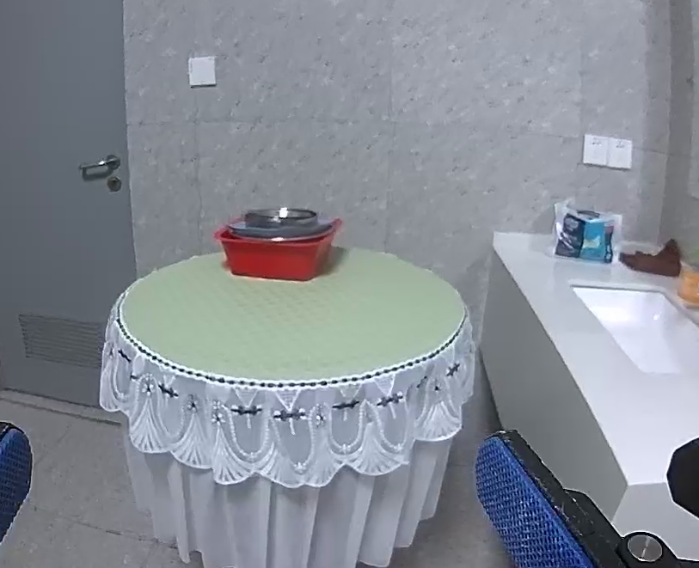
**Need depth of the red basin at pixel (278, 251) from the camera.**
95.6 centimetres

**What's the z-distance of the round table at pixel (293, 331) from the camera?**
81.9 centimetres

**At what distance from the camera does pixel (10, 129) appear?**
168.5 centimetres

**From this vantage point, how far off is pixel (40, 270)?**
188.2 centimetres

